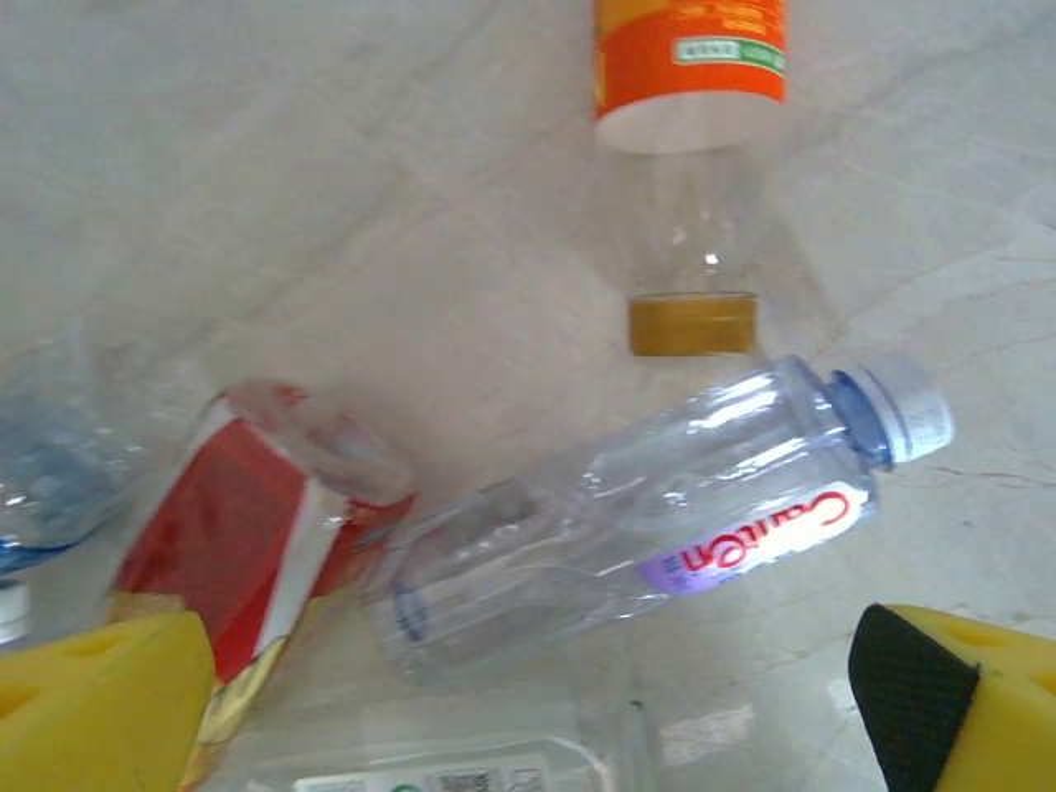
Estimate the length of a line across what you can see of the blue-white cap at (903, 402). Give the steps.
Real size ≈ 3.1 cm
Edge pixels: (879, 357), (930, 453)
Size in pixels = √((930 − 879)² + (453 − 357)²) = 109 px
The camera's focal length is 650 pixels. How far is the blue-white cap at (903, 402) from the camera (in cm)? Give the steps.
Depth = focal length × real size ÷ size in pixels = 650 × 3.1 ÷ 109 = 18.5 cm
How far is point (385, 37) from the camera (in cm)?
25.5
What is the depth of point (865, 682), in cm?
9.0
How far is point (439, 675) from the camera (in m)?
0.208
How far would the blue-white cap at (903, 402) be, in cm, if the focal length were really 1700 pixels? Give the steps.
Depth = focal length × real size ÷ size in pixels = 1700 × 3.1 ÷ 109 = 48.3 cm
